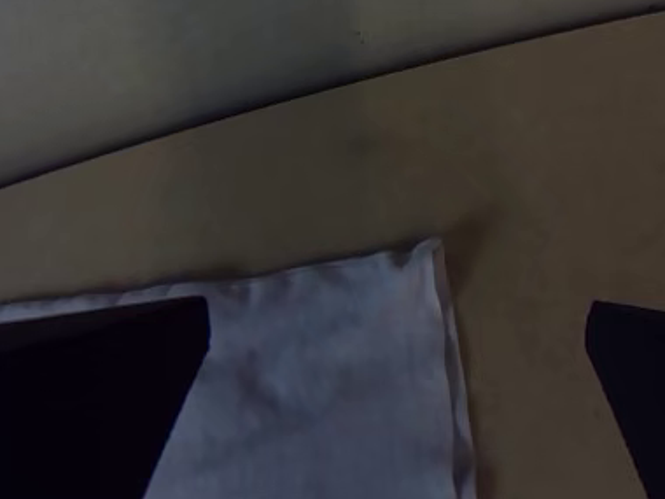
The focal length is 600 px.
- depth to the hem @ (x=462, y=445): 22.6 cm
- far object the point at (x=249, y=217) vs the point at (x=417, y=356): the point at (x=249, y=217)
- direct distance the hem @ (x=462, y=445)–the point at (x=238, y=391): 9.9 cm
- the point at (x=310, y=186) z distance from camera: 28.9 cm
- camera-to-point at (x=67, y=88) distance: 31.6 cm
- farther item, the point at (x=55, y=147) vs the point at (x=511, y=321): the point at (x=55, y=147)
